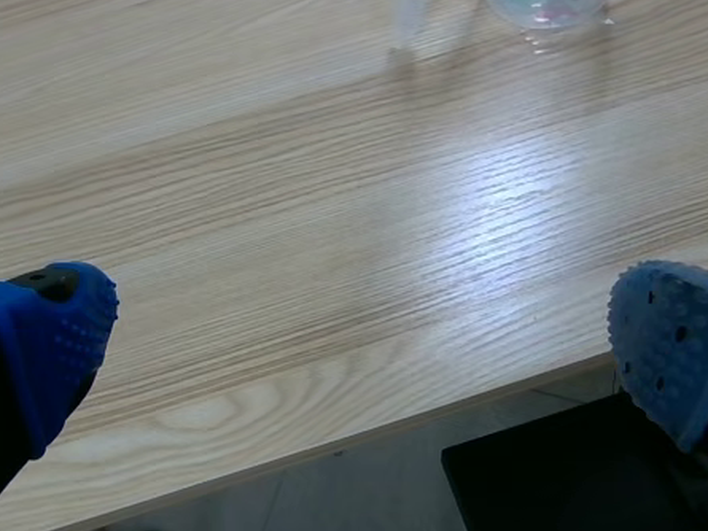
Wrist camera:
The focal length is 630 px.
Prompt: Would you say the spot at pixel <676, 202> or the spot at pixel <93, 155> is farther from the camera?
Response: the spot at pixel <93, 155>

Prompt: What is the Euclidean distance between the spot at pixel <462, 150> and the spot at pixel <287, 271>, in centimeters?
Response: 11.3 centimeters

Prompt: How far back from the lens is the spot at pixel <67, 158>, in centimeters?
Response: 36.3 centimeters

